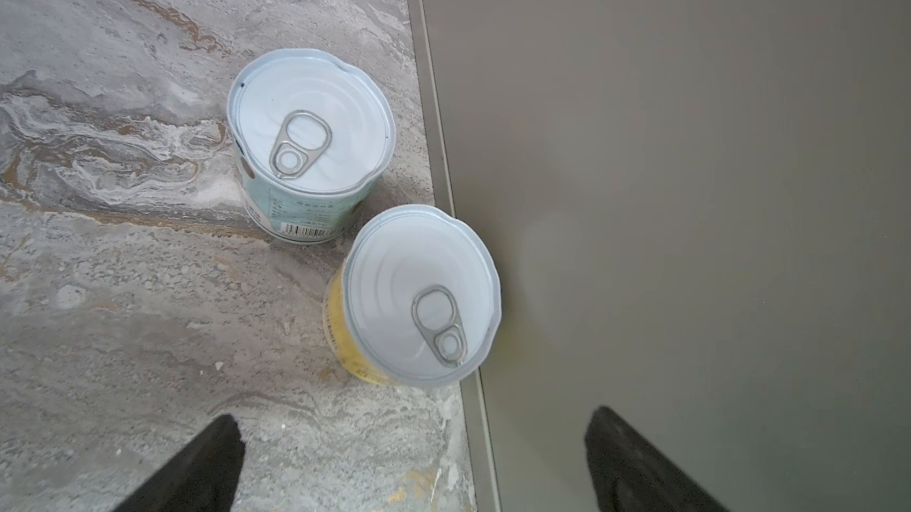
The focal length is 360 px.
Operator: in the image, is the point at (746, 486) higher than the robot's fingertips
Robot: No
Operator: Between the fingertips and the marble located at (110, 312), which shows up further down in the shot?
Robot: The fingertips
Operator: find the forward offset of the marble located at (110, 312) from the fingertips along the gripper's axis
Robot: 7.3 cm
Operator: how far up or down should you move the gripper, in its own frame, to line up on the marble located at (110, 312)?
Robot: Down: 2.0 cm
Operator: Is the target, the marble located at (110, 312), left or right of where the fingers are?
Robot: Left
